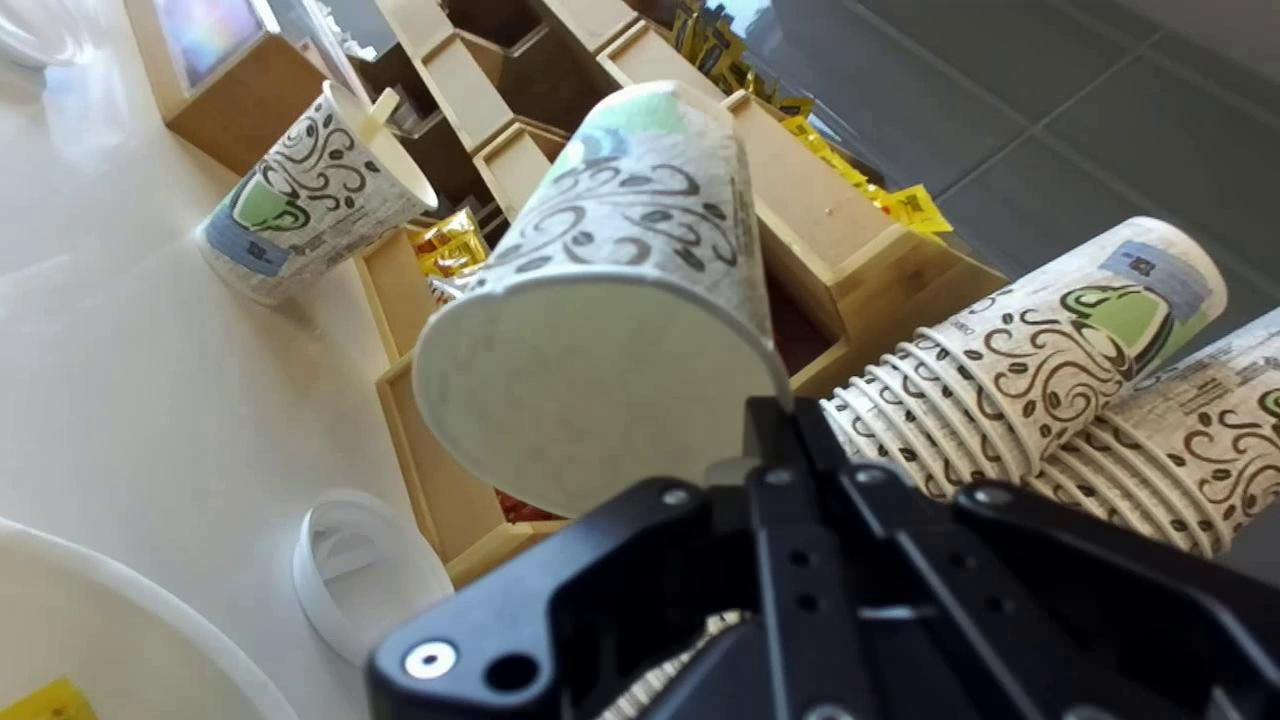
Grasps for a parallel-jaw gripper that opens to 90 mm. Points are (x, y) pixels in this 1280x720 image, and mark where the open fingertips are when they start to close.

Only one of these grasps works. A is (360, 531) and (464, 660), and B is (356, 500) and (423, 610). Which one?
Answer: B

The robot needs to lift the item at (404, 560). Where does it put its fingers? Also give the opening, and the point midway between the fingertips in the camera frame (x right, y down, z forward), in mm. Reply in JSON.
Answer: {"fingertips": [[320, 486], [424, 620]], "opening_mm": 83, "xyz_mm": [-134, 94, 359]}

